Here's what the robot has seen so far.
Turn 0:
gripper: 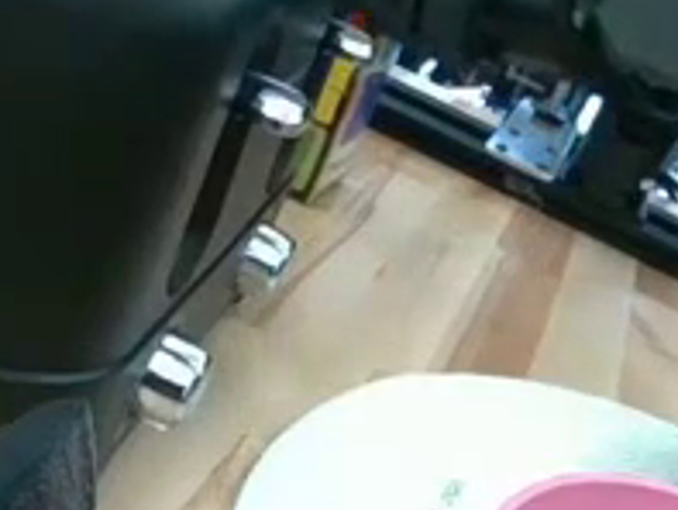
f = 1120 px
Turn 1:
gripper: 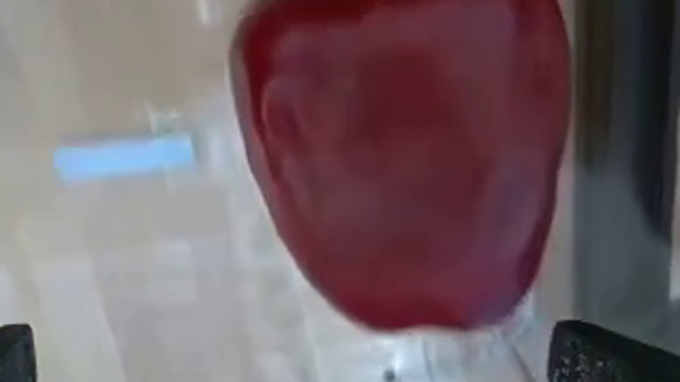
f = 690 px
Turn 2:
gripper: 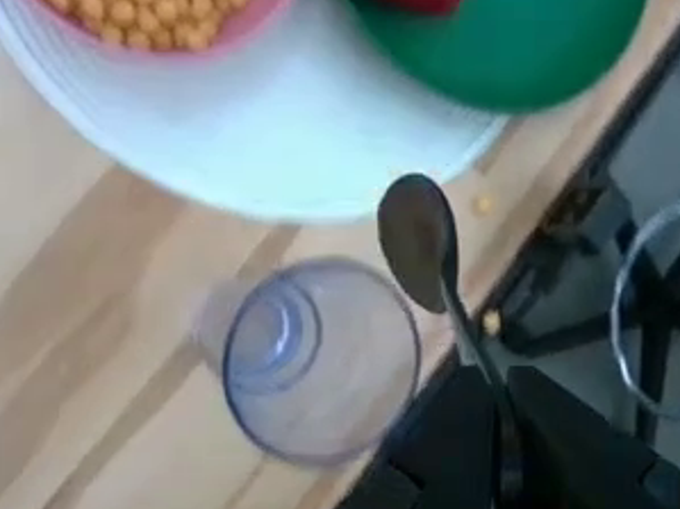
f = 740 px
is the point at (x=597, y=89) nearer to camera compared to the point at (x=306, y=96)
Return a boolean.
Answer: False
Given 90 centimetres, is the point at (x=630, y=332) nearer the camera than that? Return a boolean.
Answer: False
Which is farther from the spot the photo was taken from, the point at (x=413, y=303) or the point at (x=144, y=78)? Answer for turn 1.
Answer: point at (x=144, y=78)
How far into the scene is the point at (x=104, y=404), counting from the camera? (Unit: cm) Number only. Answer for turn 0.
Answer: 29.2
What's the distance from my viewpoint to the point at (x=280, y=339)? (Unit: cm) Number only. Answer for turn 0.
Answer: 47.2
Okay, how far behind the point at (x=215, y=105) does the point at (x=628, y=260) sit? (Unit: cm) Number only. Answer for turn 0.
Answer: 46.7
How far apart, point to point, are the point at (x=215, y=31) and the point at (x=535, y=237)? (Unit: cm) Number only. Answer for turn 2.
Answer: 25.5
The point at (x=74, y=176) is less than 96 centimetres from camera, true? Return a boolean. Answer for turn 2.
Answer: True
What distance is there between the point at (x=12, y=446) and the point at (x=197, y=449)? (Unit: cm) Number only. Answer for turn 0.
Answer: 29.7
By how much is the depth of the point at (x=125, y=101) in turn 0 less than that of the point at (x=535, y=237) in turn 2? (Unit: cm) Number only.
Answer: 27.3
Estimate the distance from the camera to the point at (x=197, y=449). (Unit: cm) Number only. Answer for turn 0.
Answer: 38.5
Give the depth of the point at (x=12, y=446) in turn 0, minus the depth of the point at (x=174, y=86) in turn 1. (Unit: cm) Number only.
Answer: -8.6
